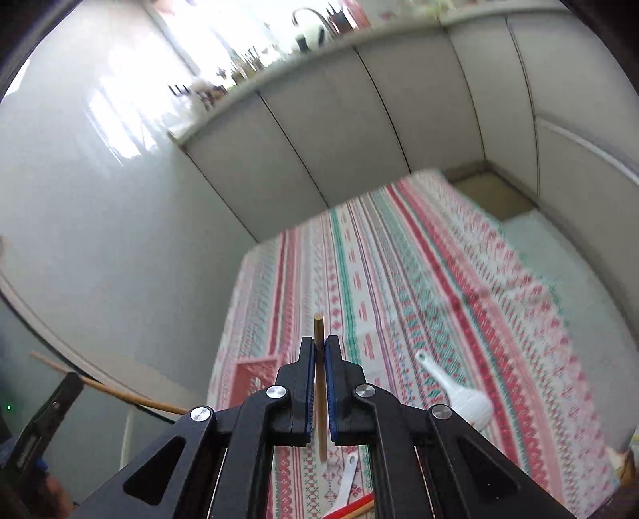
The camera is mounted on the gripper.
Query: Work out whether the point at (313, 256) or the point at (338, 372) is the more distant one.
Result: point at (313, 256)
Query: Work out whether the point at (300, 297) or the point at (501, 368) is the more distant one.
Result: point at (300, 297)
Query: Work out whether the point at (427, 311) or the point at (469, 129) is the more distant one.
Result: point at (469, 129)
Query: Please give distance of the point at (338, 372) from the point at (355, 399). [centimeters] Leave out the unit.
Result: 1.6
